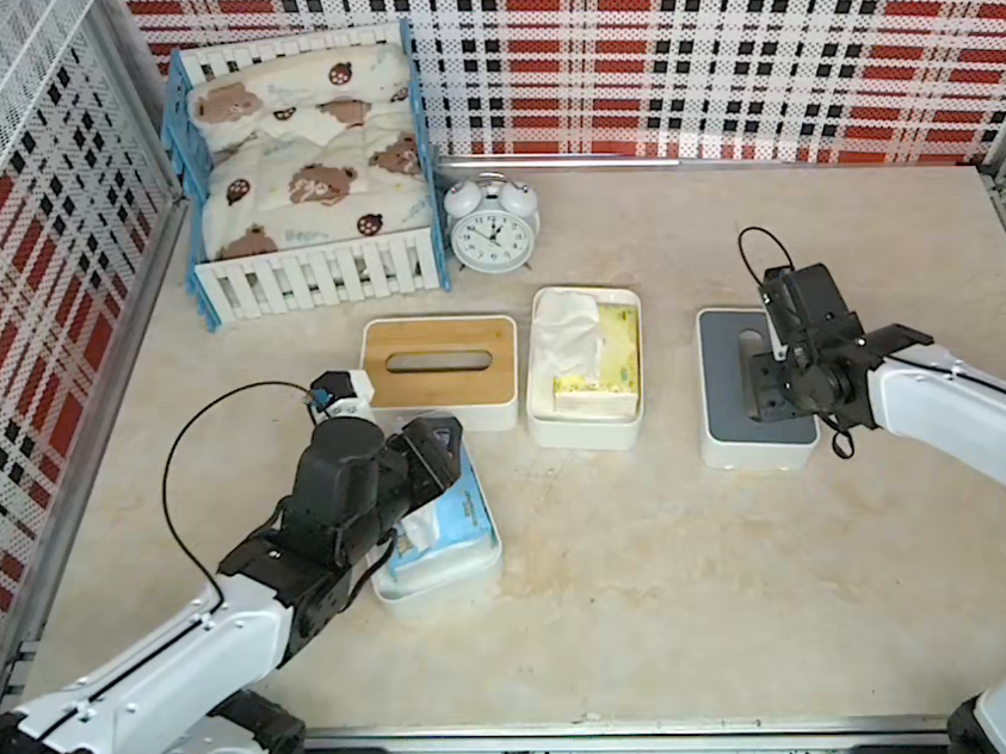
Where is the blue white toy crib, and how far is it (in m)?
(307, 177), 1.091 m
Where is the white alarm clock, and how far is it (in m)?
(495, 221), 1.061 m
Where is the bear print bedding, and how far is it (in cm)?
(302, 152), 113.3 cm
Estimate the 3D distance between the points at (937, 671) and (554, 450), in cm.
42.6
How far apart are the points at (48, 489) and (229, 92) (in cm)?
50.2
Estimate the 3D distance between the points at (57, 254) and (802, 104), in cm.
96.1
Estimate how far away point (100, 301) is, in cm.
109.2
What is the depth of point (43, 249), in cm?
97.4
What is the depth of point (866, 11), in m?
1.102
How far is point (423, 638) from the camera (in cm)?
83.5
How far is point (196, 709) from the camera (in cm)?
53.0
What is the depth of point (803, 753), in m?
0.780
